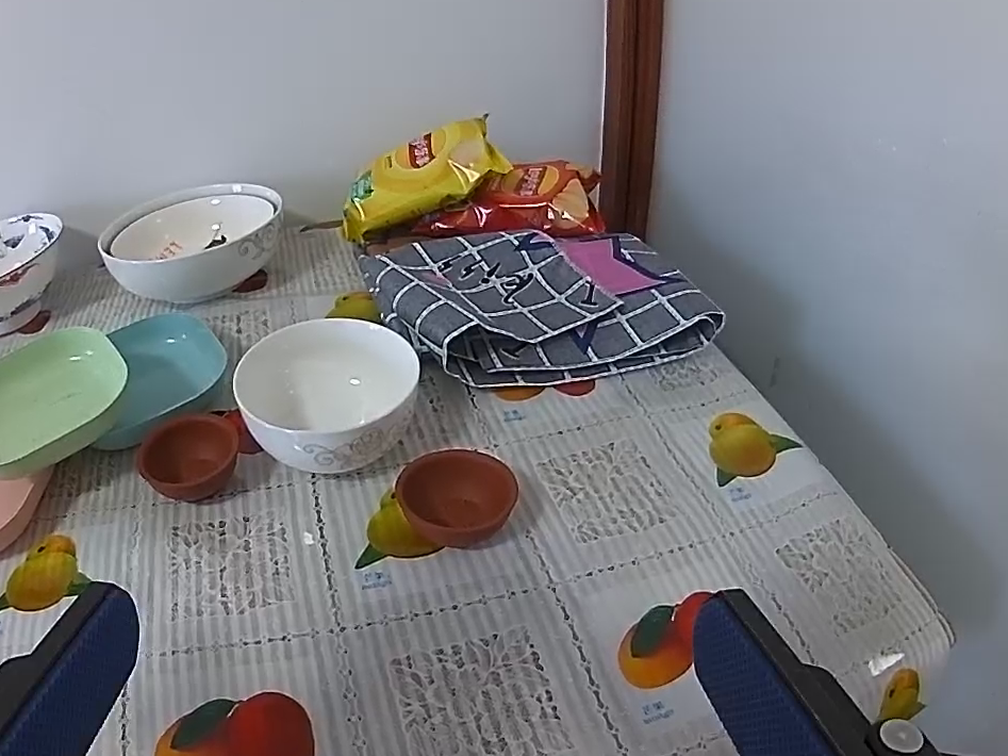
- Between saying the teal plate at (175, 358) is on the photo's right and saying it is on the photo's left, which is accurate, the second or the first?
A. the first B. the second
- B
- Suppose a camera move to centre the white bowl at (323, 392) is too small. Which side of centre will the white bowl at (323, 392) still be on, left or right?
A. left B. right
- A
